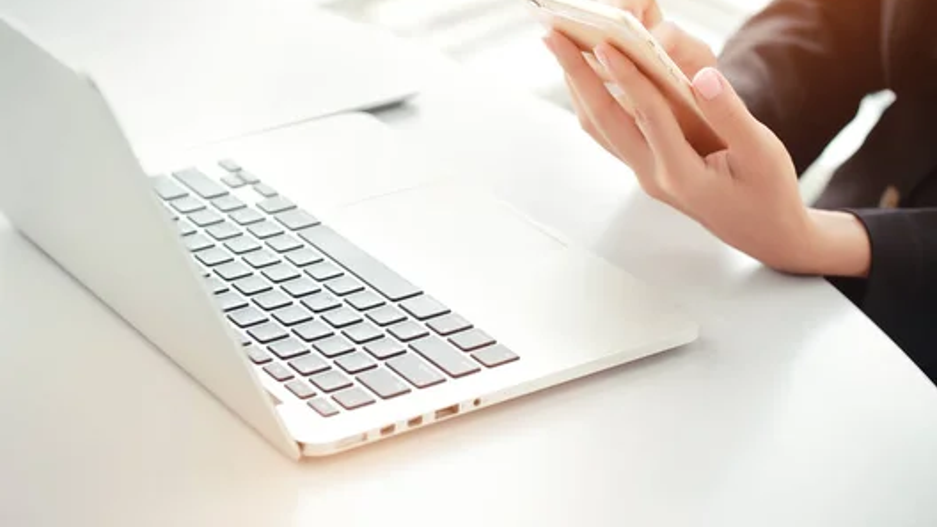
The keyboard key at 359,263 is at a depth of one hundred twenty-nine centimetres.
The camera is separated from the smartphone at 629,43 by one hundred twenty-seven centimetres.
